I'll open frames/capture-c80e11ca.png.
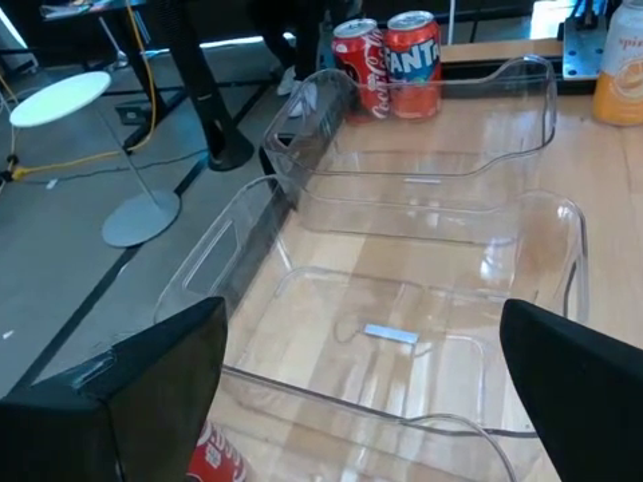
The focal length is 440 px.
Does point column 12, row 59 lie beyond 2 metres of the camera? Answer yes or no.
yes
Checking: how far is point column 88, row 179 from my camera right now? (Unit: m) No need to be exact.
That's 2.5 metres.
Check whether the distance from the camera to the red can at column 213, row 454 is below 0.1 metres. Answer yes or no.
no
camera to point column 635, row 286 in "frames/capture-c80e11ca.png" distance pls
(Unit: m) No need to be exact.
That's 0.3 metres.
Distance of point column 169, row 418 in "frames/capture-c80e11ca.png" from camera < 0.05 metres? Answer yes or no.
no
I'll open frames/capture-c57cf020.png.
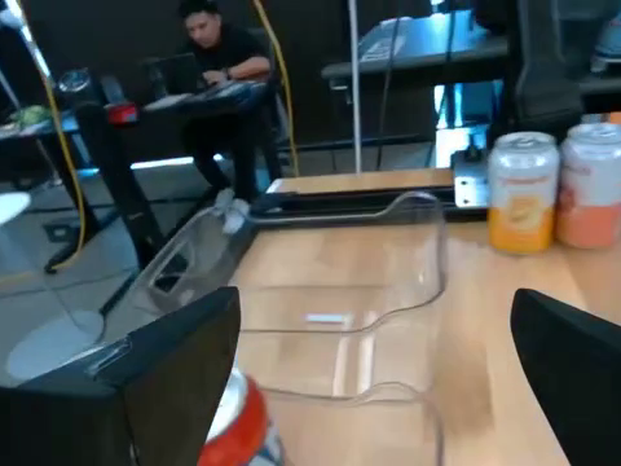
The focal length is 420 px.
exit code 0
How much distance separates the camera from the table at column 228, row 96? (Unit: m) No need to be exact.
The table at column 228, row 96 sits about 1.9 metres away.
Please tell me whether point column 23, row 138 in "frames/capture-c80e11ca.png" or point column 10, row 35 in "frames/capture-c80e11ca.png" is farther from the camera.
Point column 10, row 35 in "frames/capture-c80e11ca.png" lies farther out.
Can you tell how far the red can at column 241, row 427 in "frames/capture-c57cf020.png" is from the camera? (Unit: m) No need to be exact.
Somewhere near 0.2 metres.
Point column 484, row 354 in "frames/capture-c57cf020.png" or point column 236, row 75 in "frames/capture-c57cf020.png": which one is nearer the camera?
I'd say point column 484, row 354 in "frames/capture-c57cf020.png".
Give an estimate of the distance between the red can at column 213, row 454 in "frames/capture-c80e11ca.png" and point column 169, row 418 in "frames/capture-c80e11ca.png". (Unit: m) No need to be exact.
They're about 0.2 metres apart.
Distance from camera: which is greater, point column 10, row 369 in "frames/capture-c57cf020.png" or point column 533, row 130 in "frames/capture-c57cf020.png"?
Probably point column 10, row 369 in "frames/capture-c57cf020.png".
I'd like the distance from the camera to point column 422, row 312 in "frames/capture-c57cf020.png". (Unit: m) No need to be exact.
Point column 422, row 312 in "frames/capture-c57cf020.png" sits about 0.4 metres away.
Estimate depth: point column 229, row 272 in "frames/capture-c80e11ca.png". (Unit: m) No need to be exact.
It's about 0.4 metres away.
